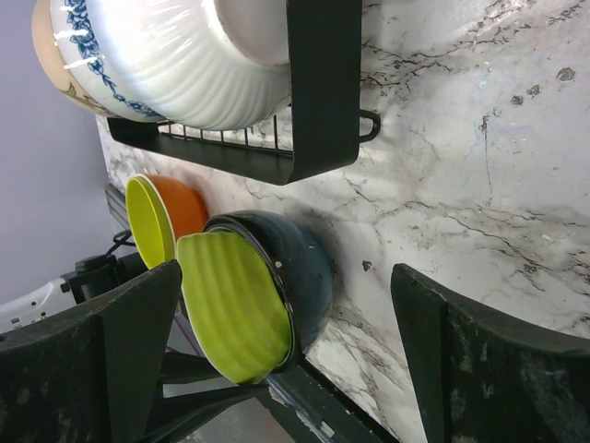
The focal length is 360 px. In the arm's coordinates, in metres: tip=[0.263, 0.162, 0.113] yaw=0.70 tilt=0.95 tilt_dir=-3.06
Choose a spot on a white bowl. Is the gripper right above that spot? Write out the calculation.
White bowl: pixel (206, 62)
Going straight down, the gripper lands at: (420, 212)
Error right in the picture ≈ -0.047 m
Error up in the picture ≈ 0.082 m
Picture right, in the arm's axes = (cos(yaw), sin(yaw)) = (cos(0.70), sin(0.70)) = (0.765, 0.644)
Picture up, in the arm's axes = (-sin(yaw), cos(yaw)) = (-0.644, 0.765)
Move = error right × picture right + error up × picture up = -0.047 × (0.765, 0.644) + 0.082 × (-0.644, 0.765) = (-0.089, 0.032) m
Goal = tip + move = (0.263, 0.162) + (-0.089, 0.032) = (0.174, 0.194) m
Length of the move = √((-0.089)² + 0.032²) = 0.095 m
Lined up (within 0.02 m)? 0.095 ≥ 0.02, so no
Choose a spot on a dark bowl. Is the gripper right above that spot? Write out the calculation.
Dark bowl: pixel (296, 258)
Going straight down, the gripper lands at: (420, 212)
Error right in the picture ≈ -0.057 m
Error up in the picture ≈ -0.035 m
Picture right, in the arm's axes = (cos(yaw), sin(yaw)) = (cos(0.70), sin(0.70)) = (0.765, 0.644)
Picture up, in the arm's axes = (-sin(yaw), cos(yaw)) = (-0.644, 0.765)
Move = error right × picture right + error up × picture up = -0.057 × (0.765, 0.644) + (-0.035) × (-0.644, 0.765) = (-0.021, -0.063) m
Goal = tip + move = (0.263, 0.162) + (-0.021, -0.063) = (0.242, 0.099) m
Length of the move = √((-0.021)² + (-0.063)²) = 0.066 m
Lined up (within 0.02 m)? 0.066 ≥ 0.02, so no
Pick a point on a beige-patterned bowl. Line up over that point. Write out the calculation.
Beige-patterned bowl: pixel (50, 57)
Going straight down, the gripper lands at: (420, 212)
Error right in the picture ≈ -0.246 m
Error up in the picture ≈ 0.095 m
Picture right, in the arm's axes = (cos(yaw), sin(yaw)) = (cos(0.70), sin(0.70)) = (0.765, 0.644)
Picture up, in the arm's axes = (-sin(yaw), cos(yaw)) = (-0.644, 0.765)
Move = error right × picture right + error up × picture up = -0.246 × (0.765, 0.644) + 0.095 × (-0.644, 0.765) = (-0.249, -0.086) m
Goal = tip + move = (0.263, 0.162) + (-0.249, -0.086) = (0.014, 0.076) m
Length of the move = √((-0.249)² + (-0.086)²) = 0.263 m
Lined up to begin with (within 0.02 m)? 0.263 ≥ 0.02, so no
